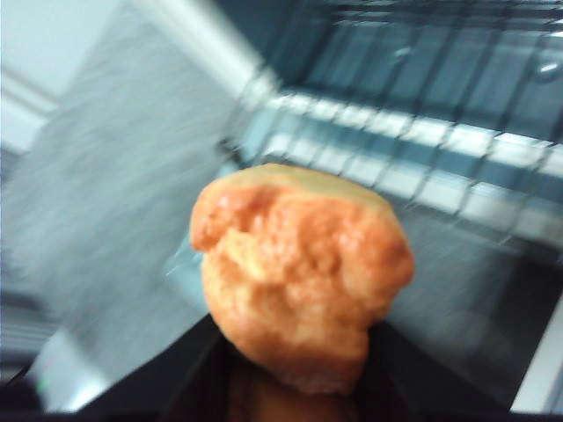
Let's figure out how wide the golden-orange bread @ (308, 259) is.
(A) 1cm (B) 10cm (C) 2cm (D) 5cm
(D) 5cm

